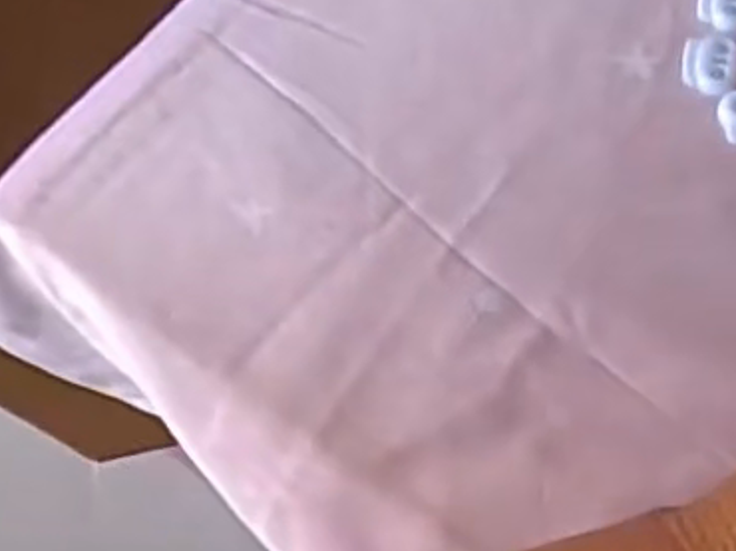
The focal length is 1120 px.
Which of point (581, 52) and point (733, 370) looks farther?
point (581, 52)

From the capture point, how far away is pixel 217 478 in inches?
12.91

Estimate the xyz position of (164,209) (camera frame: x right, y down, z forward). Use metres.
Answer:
(-0.062, -0.020, 0.350)

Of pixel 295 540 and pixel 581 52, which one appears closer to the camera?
pixel 295 540

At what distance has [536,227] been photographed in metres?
0.335

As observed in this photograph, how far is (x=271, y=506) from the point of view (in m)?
0.319

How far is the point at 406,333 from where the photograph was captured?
327mm

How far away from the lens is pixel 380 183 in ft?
1.140

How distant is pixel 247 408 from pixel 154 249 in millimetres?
58

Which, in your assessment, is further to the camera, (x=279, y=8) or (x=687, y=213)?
(x=279, y=8)

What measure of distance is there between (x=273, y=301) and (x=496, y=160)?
0.081 metres

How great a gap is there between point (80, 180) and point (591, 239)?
0.518 ft

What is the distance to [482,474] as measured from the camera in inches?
12.07

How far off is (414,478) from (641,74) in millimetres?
150

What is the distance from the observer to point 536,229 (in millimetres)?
334

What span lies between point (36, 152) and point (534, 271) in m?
0.160

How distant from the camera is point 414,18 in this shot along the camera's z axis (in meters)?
0.370

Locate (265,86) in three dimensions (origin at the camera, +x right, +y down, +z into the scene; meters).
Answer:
(-0.033, -0.061, 0.366)

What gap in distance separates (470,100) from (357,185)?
0.046m

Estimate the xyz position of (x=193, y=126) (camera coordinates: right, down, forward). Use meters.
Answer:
(-0.055, -0.047, 0.362)

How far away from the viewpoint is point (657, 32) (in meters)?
0.361
